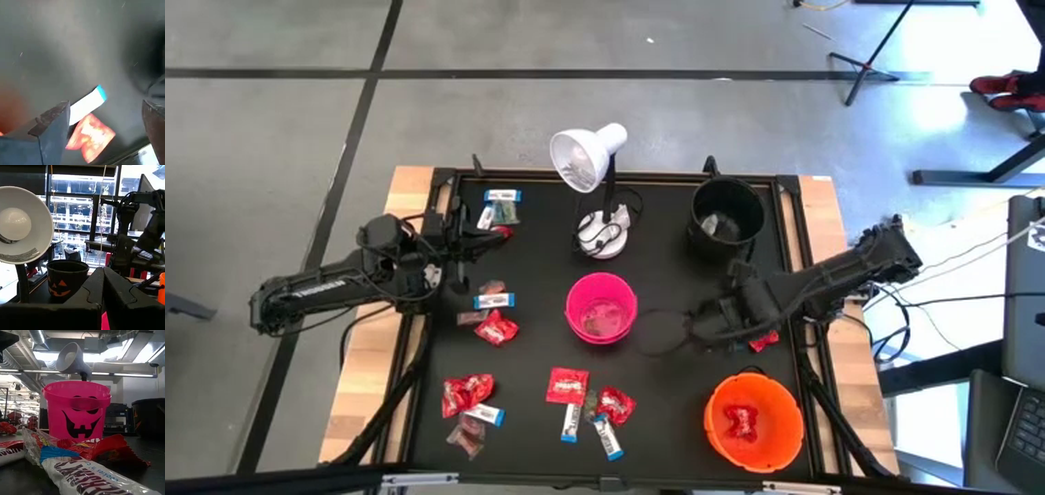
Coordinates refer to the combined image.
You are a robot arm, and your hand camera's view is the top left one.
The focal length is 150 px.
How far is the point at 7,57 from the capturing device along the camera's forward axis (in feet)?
0.779

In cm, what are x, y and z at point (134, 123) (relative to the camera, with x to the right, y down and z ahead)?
(11.5, 9.1, 32.2)

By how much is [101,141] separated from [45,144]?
267 millimetres

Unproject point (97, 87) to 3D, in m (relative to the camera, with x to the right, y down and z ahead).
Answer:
(0.030, 0.010, 0.281)

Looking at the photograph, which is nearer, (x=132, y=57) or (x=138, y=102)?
(x=132, y=57)

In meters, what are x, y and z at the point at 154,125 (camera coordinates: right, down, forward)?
(0.042, 0.025, 0.085)

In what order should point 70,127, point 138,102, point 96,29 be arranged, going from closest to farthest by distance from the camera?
point 96,29 < point 70,127 < point 138,102

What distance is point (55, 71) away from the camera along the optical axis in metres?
0.258

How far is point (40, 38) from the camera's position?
242 millimetres

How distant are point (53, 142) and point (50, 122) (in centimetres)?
1.0

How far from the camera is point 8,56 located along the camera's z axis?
237mm

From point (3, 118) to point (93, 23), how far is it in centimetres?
21.8

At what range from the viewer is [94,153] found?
0.308 metres

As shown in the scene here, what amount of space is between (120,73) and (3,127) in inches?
9.03

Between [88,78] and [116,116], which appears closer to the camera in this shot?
[88,78]

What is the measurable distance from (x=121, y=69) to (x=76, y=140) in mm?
163

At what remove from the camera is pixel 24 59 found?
0.798 feet

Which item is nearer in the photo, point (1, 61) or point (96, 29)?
point (1, 61)

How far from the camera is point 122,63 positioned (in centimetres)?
28.4

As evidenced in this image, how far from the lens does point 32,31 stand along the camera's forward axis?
0.237m

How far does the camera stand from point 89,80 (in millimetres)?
275

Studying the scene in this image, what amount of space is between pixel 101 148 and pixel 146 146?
10.9 cm

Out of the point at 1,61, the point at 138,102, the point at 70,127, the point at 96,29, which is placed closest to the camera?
the point at 1,61
